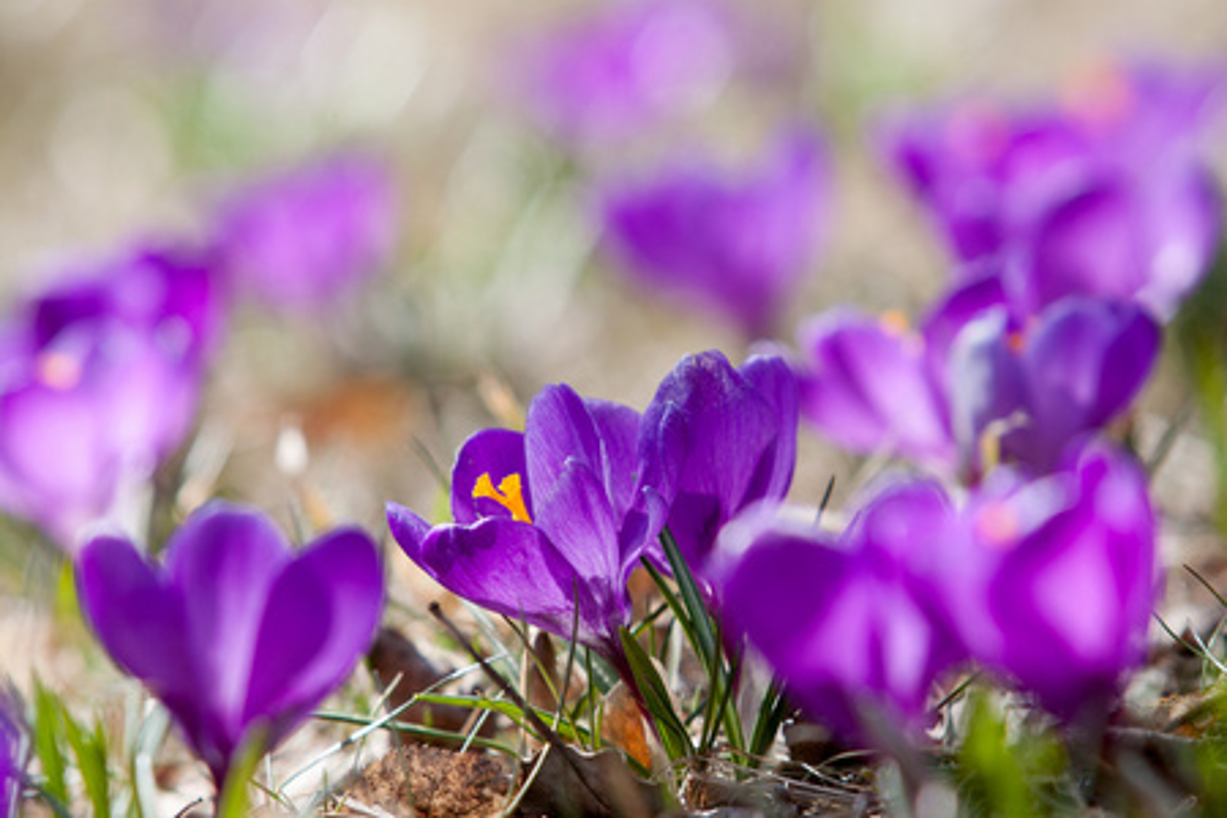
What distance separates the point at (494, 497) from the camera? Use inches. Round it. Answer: 16
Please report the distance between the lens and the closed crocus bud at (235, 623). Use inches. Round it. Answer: 15
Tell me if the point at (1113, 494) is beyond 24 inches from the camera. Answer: No.
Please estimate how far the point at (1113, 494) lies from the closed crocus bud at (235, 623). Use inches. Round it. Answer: 6
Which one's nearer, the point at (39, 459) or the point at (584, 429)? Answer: point at (584, 429)
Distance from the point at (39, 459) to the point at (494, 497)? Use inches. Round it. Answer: 7
